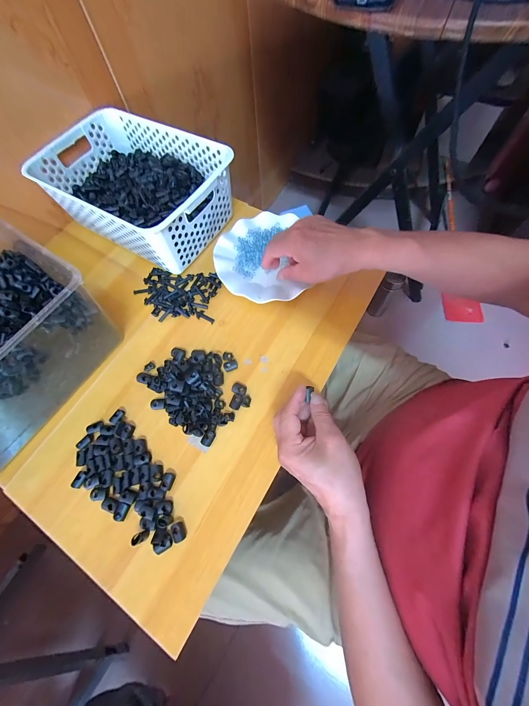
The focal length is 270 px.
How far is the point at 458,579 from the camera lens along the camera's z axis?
0.657ft

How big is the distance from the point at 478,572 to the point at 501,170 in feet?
5.391

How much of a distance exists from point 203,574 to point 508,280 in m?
0.492

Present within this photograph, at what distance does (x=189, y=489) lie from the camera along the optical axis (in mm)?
343

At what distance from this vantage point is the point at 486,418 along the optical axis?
25.4cm

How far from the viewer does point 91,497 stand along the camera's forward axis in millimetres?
340

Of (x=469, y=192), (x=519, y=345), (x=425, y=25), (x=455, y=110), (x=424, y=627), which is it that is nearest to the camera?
(x=424, y=627)

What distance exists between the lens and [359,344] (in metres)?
0.473

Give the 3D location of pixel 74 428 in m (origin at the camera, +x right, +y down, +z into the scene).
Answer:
(-0.265, 0.105, 0.373)

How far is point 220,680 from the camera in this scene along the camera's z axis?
2.338 ft

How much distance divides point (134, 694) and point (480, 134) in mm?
1846

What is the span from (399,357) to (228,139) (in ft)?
3.722

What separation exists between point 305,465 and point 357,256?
0.828 feet

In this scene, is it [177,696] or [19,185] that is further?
[177,696]

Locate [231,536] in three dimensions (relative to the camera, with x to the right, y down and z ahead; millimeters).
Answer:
(-40, 220, 320)

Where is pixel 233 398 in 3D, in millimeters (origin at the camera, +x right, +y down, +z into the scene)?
(-44, 64, 379)

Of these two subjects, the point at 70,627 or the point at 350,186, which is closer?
the point at 70,627

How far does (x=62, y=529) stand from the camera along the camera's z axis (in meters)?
0.328

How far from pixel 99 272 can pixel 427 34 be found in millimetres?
592

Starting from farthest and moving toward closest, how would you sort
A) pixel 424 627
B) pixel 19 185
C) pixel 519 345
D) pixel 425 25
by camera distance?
pixel 519 345
pixel 19 185
pixel 425 25
pixel 424 627

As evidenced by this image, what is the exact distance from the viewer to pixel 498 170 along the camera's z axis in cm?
118.2

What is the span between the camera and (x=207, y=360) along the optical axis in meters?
0.401

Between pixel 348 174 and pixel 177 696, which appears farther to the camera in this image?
pixel 348 174
